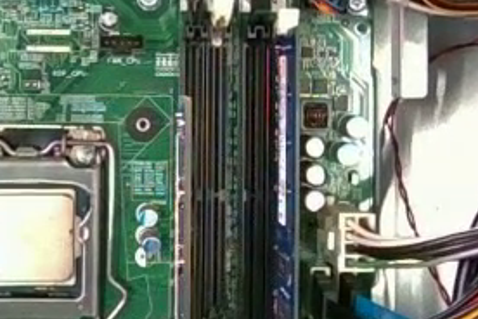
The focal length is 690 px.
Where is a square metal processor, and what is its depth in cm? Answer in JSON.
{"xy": [28, 221], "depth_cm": 23.1}
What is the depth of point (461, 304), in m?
0.190
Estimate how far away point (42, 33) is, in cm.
23.9
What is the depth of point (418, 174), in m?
0.254
